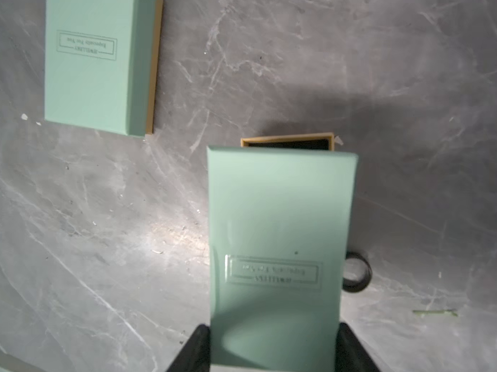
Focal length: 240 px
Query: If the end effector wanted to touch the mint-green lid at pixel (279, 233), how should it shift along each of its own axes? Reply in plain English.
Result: Roughly 0.2 in to the right, 1.7 in up and 0.2 in forward.
